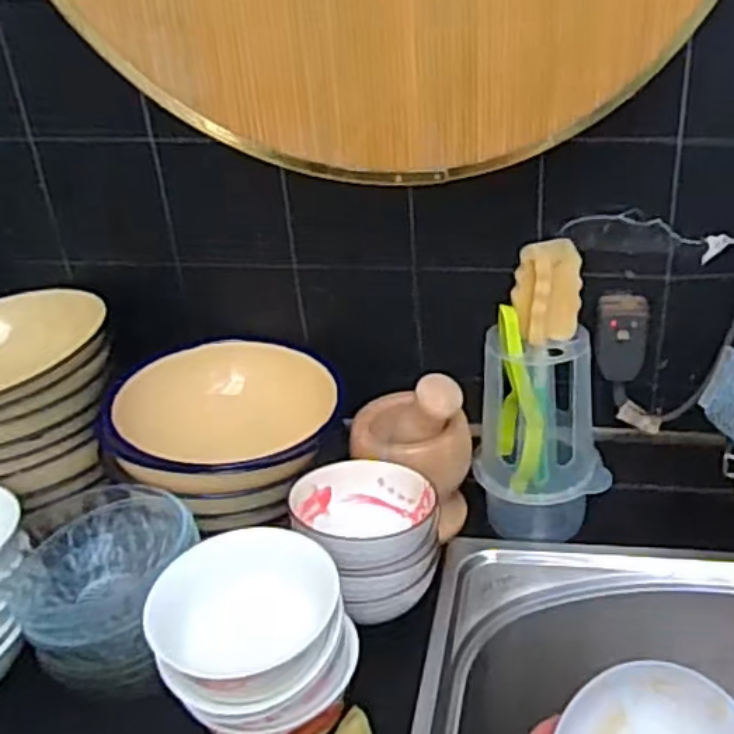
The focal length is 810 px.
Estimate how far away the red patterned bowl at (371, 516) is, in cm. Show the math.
Endpoints: (289, 511), (436, 511)
True size ≈ 11.2 cm
Size in the image = 436 - 289 = 147 px
Distance = focal length × true size / size in the image = 810 × 11.2 / 147 = 61.7 cm
